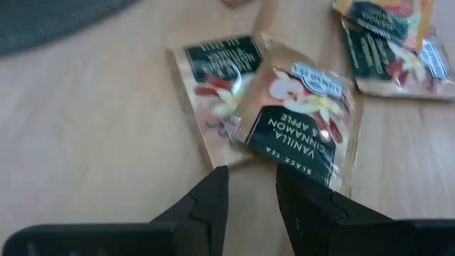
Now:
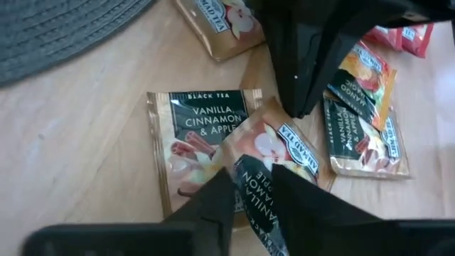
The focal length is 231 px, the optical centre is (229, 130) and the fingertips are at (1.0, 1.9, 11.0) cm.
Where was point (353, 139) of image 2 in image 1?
[383, 62]
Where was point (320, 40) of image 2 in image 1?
out of view
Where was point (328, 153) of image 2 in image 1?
[353, 76]
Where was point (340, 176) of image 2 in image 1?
[369, 97]
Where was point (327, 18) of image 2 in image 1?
out of view
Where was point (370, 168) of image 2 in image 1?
[408, 89]
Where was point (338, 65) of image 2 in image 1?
out of view
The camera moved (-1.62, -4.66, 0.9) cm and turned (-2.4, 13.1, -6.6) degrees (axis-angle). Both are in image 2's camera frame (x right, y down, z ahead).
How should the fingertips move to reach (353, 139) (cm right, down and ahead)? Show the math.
Same point in image 1: (383, 62)
Lens distortion: small
Corrected for the turn = (383, 62) rotated by (2.4, -13.1, 6.6) degrees = (323, 73)
Parallax in y = 73 − 139 = -66 px
Pixels from centre = 73 − 130 = -57 px
Depth = (focal length × move down − pixels from centre × move ahead) / parallax = (231 × (-4.66) − (-57) × 0.9) / (-66) = (-1076.46 − (-51.3)) / (-66) = -1025.16 / (-66) = 15.5 cm
Right of the camera = (x − centre x) × depth / focal length = (353 − 229) × 15.5 / 231 = 8.3 cm
Down from the camera = (y − centre y) × depth / focal length = (139 − 130) × 15.5 / 231 = 0.6 cm
From the fingertips = (right, down, depth) − fingertips = (8.3, 0.6, 15.5) − (1.0, 1.9, 11.0) = (7.3, -1.3, 4.5) cm
Between the fingers? no
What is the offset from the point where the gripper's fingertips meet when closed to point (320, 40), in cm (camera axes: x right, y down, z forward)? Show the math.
Same point in image 1: out of view, so can't triangulate
Depth ≈ 12.8 cm
Right of the camera = (x − centre x) × depth / focal length = (320 − 229) × 12.8 / 231 = 5.0 cm
Down from the camera = (y − centre y) × depth / focal length = (40 − 130) × 12.8 / 231 = -5.0 cm
From the fingertips = (right, down, depth) − fingertips = (5.0, -5.0, 12.8) − (1.0, 1.9, 11.0) = (4.0, -6.9, 1.8) cm
Between the fingers? no
